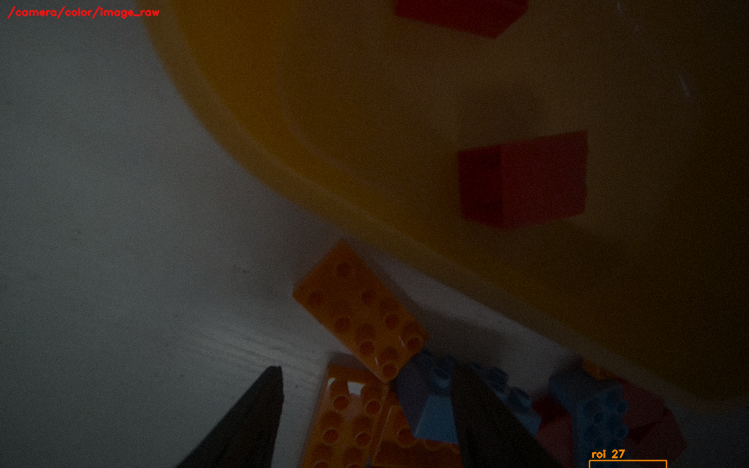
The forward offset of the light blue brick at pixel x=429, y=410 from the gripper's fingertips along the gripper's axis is 0.3 inches.
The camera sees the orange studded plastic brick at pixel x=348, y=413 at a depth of 5.1 inches.
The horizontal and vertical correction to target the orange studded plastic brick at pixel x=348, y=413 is 0.4 inches left and 1.8 inches down.
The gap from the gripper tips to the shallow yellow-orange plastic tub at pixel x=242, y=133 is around 3.3 inches.
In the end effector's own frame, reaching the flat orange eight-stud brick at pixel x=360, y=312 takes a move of 0.1 inches left, 0.0 inches up and 1.3 inches forward.
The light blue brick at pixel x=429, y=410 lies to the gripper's right.
